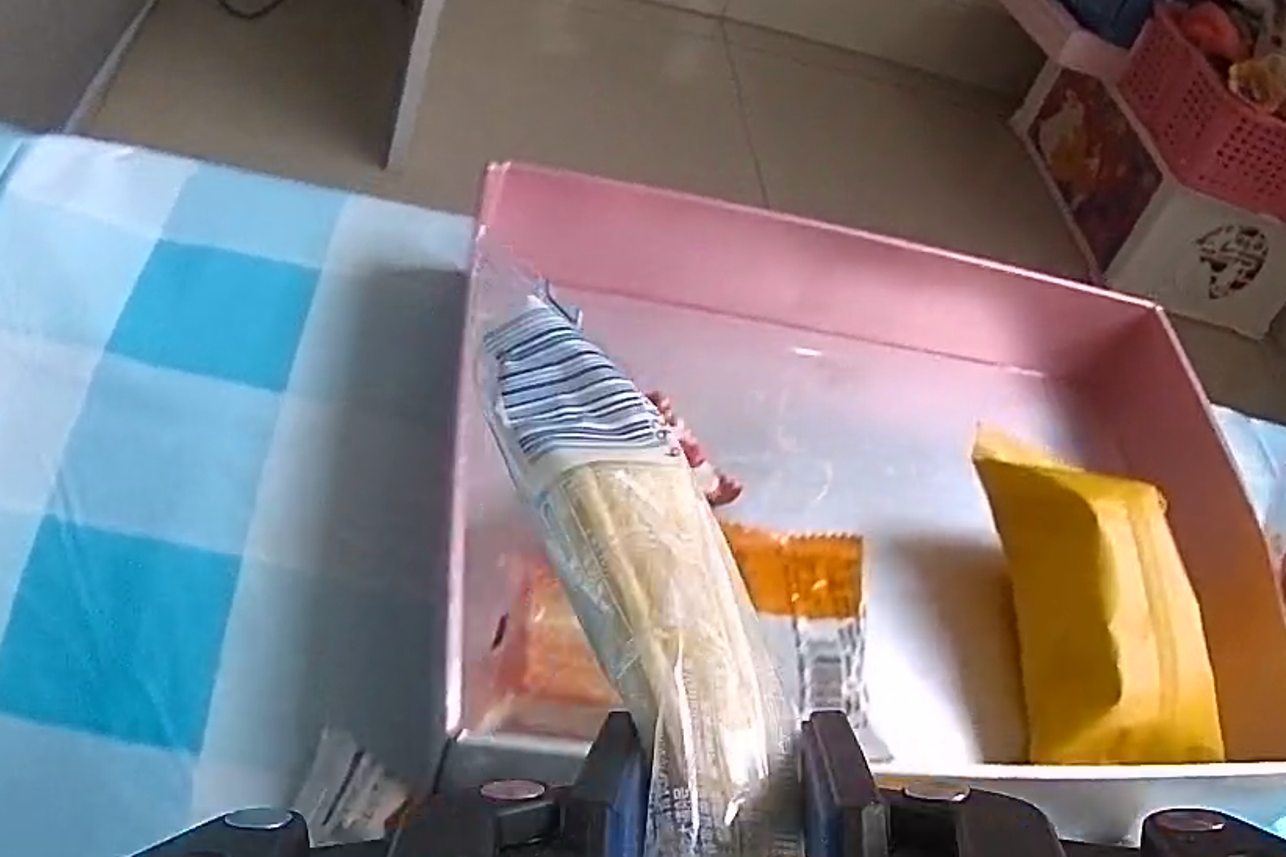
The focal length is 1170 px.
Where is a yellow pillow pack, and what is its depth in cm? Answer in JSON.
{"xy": [1103, 602], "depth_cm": 30.9}
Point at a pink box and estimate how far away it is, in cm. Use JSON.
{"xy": [833, 369], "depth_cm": 39.9}
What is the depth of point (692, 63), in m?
1.162
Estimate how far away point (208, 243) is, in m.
0.337
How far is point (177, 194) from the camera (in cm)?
34.6
